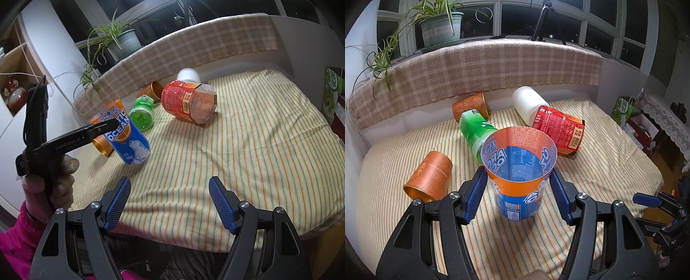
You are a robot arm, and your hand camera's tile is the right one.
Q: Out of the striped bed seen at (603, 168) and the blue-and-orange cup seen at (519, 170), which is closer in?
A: The blue-and-orange cup.
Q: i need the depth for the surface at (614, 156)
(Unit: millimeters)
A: 256 mm.
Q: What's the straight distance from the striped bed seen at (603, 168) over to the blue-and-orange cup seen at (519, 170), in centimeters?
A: 20.1 cm.
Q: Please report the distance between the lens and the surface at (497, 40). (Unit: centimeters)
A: 31.3 cm.
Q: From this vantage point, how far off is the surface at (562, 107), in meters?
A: 0.396 m.
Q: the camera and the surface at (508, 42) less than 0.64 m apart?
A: Yes.
